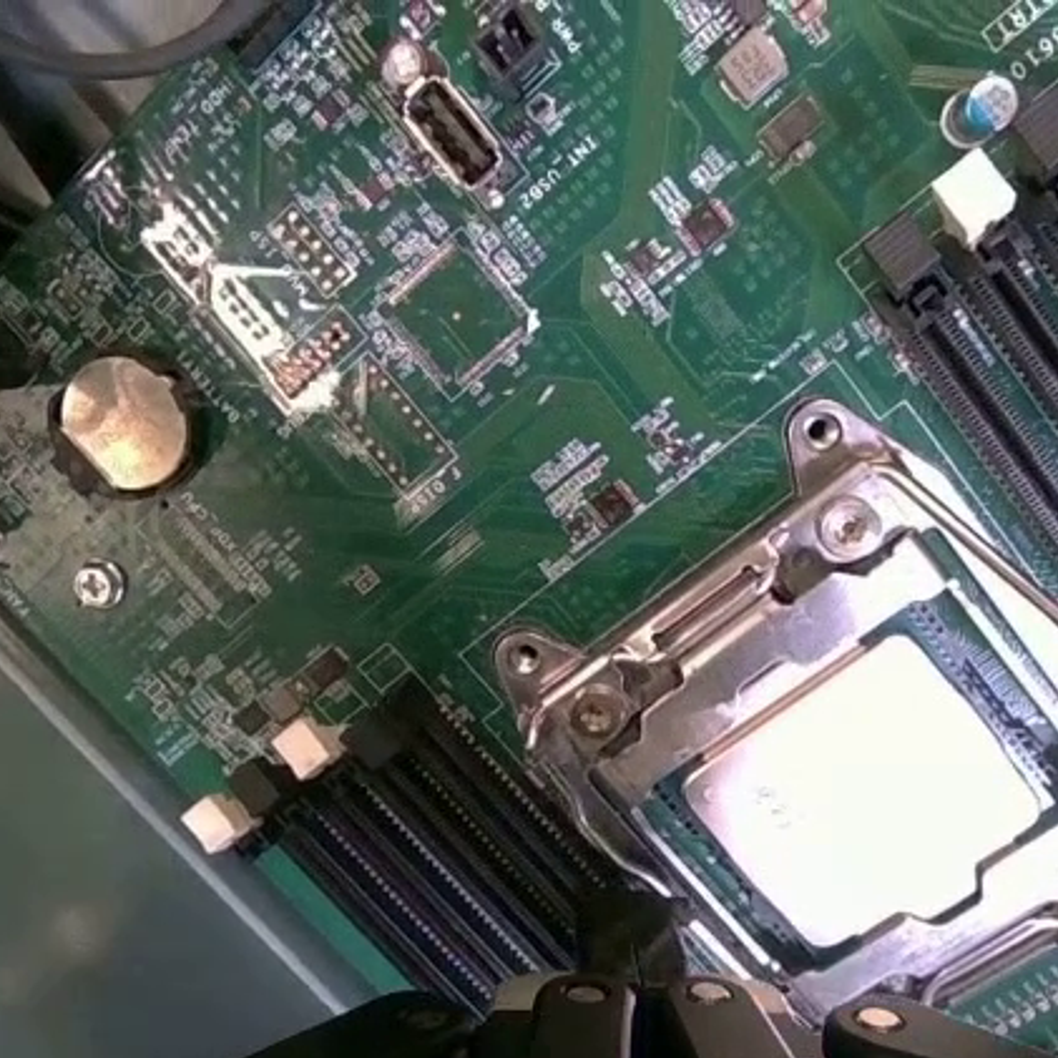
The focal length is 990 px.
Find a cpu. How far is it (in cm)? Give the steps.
Location: (863, 795)
Edge pixels: (758, 889), (982, 721)
Span in pixels = √((982 - 758)² + (889 - 721)²) = 280 px
Real span ≈ 4.3 cm
Distance = focal length × real span / span in pixels = 990 × 4.3 / 280 = 15.2 cm
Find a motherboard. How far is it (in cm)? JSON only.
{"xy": [579, 355], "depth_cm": 14.3}
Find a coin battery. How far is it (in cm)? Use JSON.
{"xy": [121, 420], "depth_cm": 14.8}
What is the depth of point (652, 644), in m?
0.149
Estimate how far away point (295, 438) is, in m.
0.151
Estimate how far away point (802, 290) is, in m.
0.137
